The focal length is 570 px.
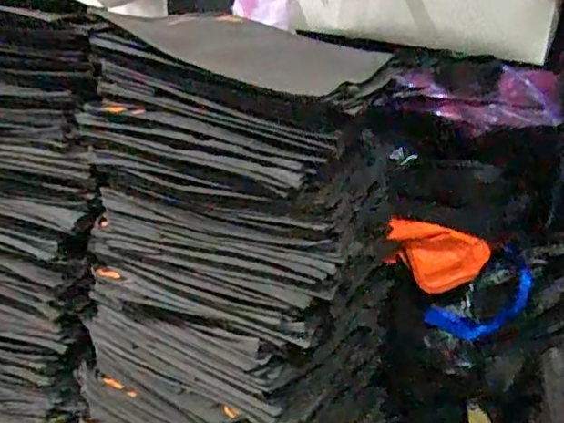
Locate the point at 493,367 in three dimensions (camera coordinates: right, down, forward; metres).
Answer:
(0.342, 0.253, 0.917)

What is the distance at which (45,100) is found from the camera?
0.627m

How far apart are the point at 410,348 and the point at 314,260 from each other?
0.440 metres

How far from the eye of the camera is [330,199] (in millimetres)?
565

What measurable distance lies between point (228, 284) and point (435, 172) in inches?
15.45

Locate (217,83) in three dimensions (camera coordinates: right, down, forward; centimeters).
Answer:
(-6.5, -12.8, 56.5)

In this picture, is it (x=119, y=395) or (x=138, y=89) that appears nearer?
(x=138, y=89)

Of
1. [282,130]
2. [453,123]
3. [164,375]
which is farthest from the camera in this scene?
[453,123]

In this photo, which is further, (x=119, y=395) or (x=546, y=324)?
(x=546, y=324)

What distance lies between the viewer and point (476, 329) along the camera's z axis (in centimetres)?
90.7

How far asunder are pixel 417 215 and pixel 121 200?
0.455 metres

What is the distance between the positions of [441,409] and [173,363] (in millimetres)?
534

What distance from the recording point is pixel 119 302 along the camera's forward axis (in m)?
0.670

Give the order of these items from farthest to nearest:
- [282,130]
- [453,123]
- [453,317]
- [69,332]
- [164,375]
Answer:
[453,317] > [453,123] > [69,332] > [164,375] > [282,130]

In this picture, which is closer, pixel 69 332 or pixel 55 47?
pixel 55 47

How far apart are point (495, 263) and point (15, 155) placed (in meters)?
0.698

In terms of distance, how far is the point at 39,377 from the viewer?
76.4 centimetres

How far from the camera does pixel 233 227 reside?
23.15 inches

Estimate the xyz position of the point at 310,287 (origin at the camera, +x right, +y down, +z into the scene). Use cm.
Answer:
(2.8, 7.6, 56.9)

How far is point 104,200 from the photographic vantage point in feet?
2.086

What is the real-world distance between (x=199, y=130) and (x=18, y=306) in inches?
14.76

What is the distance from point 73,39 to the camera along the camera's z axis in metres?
0.596

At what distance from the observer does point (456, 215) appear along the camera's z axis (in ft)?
2.823
